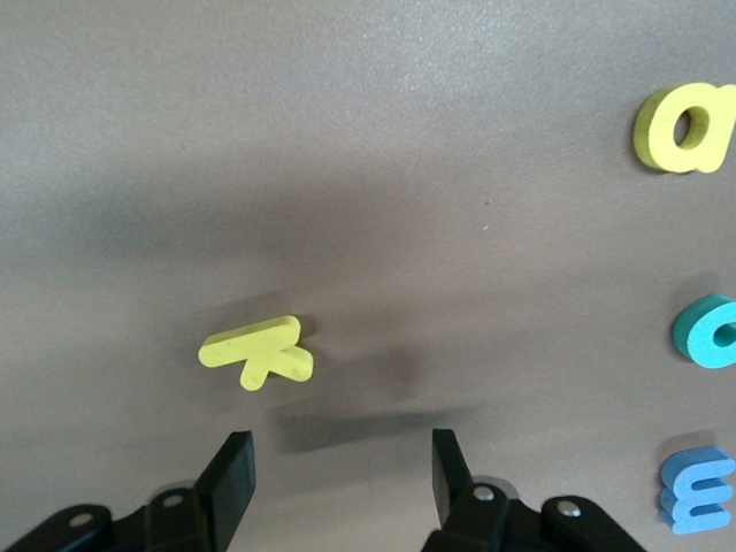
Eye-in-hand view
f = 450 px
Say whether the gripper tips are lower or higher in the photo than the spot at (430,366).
Lower.
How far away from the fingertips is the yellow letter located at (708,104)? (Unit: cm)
Approximately 16.0cm.
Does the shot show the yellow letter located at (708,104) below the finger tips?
No.
